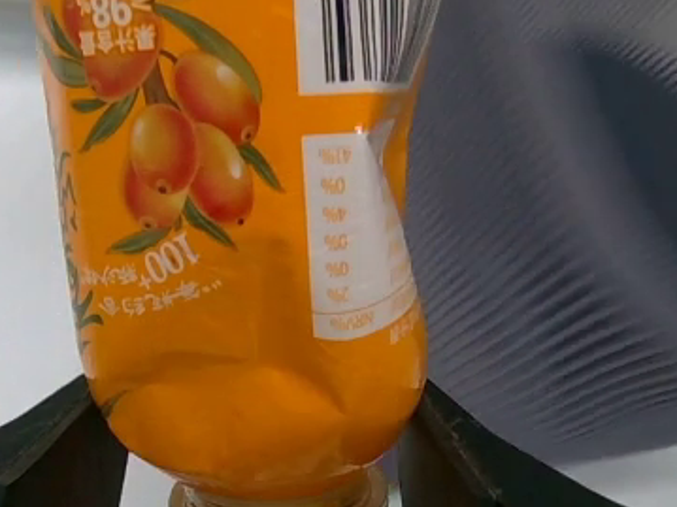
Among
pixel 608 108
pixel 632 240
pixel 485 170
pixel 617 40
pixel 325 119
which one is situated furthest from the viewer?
pixel 608 108

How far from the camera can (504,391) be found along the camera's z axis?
0.293 metres

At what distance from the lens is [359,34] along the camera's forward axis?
0.094 meters

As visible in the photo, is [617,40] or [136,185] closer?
[136,185]

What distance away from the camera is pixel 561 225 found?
0.772ft

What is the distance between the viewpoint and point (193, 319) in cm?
9.9

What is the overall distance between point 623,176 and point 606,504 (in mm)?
440

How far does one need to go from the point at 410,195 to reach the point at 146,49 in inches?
9.45

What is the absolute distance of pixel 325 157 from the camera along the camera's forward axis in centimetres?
9.6

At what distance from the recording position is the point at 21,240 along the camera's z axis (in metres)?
0.464

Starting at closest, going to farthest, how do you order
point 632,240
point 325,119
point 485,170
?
point 325,119
point 632,240
point 485,170

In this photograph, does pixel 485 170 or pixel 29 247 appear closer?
pixel 485 170

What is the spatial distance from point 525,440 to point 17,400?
0.932 feet

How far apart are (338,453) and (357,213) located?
3.4 centimetres

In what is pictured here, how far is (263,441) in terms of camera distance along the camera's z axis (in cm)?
10.0

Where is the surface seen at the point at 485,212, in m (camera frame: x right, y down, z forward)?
(0.053, -0.015, 0.274)

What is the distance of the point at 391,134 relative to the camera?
10.4 cm

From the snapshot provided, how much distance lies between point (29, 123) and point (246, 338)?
1.535 feet

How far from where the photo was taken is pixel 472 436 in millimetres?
106

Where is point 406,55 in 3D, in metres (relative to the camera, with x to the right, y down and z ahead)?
(0.009, -0.026, 0.102)

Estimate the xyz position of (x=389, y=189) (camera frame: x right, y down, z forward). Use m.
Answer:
(0.007, -0.009, 0.106)

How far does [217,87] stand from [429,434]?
60 mm

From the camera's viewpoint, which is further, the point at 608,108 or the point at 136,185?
the point at 608,108
